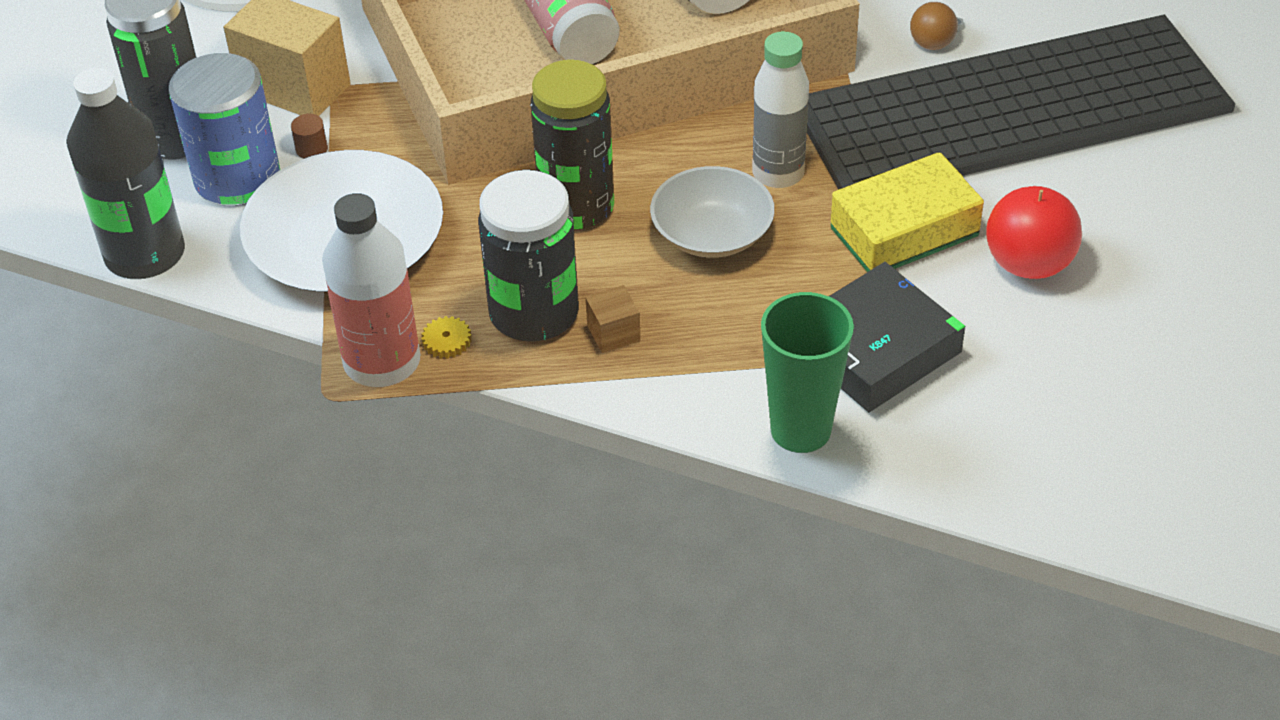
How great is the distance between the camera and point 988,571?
2424 millimetres

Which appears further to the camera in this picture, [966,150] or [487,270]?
[966,150]

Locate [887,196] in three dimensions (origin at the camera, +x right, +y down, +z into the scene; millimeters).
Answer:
(199, -132, 1573)

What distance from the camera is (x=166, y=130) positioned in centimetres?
165.1

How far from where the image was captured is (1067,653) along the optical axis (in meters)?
2.342

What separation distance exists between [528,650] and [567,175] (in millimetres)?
946

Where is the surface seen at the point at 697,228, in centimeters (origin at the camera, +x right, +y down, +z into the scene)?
(4.7, -10.8, 160.5)

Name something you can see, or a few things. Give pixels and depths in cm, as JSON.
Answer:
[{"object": "jar", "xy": [575, 136], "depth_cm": 153.1}]

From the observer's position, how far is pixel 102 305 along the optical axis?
9.072 feet

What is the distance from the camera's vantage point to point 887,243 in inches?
60.85

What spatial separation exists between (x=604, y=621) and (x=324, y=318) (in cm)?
93.0

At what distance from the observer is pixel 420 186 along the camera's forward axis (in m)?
1.624

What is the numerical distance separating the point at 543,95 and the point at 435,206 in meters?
0.148

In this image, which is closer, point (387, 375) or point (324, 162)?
point (387, 375)

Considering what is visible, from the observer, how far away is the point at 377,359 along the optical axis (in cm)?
147.9

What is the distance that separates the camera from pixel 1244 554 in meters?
1.380

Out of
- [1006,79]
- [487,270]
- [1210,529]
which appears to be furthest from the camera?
[1006,79]

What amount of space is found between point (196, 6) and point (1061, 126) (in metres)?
0.801
